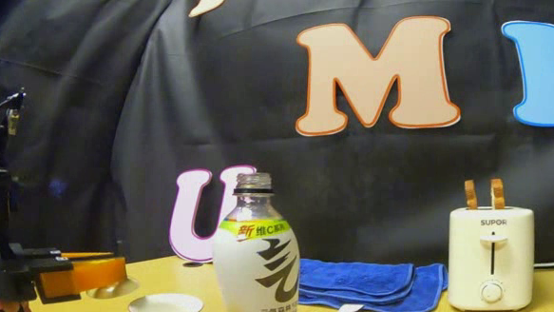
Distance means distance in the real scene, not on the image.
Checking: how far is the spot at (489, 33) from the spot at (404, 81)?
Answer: Roughly 26.3 centimeters.
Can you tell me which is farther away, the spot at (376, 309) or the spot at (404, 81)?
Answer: It would be the spot at (404, 81).
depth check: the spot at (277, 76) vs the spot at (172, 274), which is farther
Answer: That would be the spot at (277, 76).
